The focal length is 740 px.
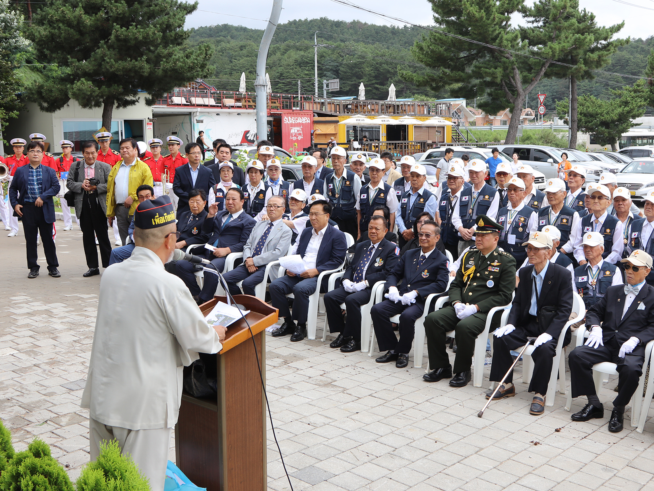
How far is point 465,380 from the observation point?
6423 millimetres

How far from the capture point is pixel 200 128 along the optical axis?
37048 mm

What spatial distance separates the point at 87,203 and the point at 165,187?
1829mm

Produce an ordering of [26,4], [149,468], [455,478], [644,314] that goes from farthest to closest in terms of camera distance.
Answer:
[26,4]
[644,314]
[455,478]
[149,468]

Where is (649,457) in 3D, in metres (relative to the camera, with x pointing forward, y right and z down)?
(4.88, 2.20, 1.45)

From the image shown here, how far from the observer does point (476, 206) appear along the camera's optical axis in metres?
9.22

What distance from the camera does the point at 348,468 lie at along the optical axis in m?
4.70

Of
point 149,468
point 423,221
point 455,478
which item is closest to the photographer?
point 149,468

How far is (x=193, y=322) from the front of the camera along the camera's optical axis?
322 centimetres

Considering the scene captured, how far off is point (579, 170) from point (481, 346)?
4646mm

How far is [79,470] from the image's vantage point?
4.65 metres

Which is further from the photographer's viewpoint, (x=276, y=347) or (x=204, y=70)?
(x=204, y=70)

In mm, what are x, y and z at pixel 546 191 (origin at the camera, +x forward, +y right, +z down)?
(8371, 2544, -630)

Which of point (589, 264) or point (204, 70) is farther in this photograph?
point (204, 70)

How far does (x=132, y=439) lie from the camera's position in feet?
11.1

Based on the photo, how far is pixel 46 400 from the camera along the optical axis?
5.95 metres

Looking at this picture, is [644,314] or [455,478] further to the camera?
[644,314]

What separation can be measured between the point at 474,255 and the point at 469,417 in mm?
1711

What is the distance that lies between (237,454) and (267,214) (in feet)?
17.6

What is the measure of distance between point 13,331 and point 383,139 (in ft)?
104

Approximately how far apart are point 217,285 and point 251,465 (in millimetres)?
4561

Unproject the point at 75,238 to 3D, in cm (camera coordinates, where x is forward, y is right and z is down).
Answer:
(1459, -481, -13)

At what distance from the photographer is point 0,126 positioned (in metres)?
25.3
